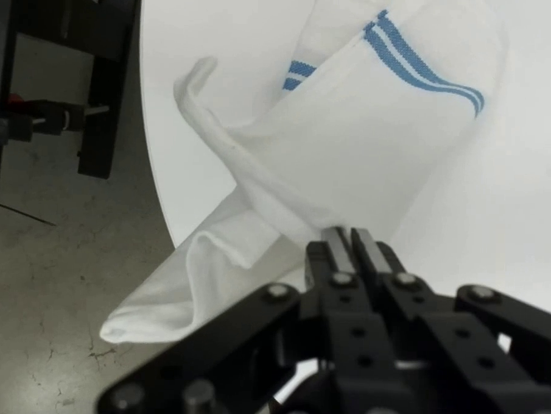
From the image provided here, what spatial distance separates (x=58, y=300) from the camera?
1.170 m

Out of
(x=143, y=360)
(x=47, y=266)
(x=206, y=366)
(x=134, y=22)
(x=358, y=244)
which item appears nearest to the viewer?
(x=206, y=366)

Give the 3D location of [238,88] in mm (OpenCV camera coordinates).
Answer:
(-31, -100, 374)

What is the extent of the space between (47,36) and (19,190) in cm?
65.7

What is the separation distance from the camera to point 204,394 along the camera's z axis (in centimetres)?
8.5

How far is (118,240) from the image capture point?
114.6cm

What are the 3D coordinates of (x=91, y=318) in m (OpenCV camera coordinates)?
(-0.500, 0.302, 1.194)

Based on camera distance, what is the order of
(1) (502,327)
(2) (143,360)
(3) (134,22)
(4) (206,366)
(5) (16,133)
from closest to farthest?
(4) (206,366) < (1) (502,327) < (5) (16,133) < (3) (134,22) < (2) (143,360)

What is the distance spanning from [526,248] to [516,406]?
0.413 metres

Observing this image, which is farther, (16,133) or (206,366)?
(16,133)

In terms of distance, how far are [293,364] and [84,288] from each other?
3.862 feet

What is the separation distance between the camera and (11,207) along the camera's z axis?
1.090 meters

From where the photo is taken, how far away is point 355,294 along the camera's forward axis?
12.3cm

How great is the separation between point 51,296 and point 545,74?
1183mm

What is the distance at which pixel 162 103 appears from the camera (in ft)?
1.213

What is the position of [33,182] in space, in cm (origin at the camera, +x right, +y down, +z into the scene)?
(-59.4, -6.1, 108.0)

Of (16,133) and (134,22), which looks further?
(134,22)

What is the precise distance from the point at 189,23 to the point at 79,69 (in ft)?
2.533

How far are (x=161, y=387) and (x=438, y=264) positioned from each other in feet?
1.279

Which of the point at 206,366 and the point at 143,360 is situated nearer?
the point at 206,366

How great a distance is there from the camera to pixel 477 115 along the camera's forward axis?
38.6cm

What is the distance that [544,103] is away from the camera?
1.310 ft

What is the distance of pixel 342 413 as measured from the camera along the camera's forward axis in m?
0.076
